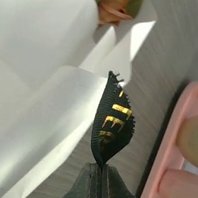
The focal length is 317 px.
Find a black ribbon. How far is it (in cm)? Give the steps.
Pixel: (111, 120)
Edge pixels: (95, 116), (134, 127)
Size in the image = sqrt((134 - 95)**2 + (127 - 116)**2) = 41 px
True size ~ 1.8 cm
Depth = focal length * true size / size in the image = 317 * 1.8 / 41 = 13.9 cm
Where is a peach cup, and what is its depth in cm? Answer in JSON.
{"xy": [189, 191], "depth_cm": 60.8}
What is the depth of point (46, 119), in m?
0.179
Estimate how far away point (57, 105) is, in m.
0.179
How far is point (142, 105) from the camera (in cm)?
50.8
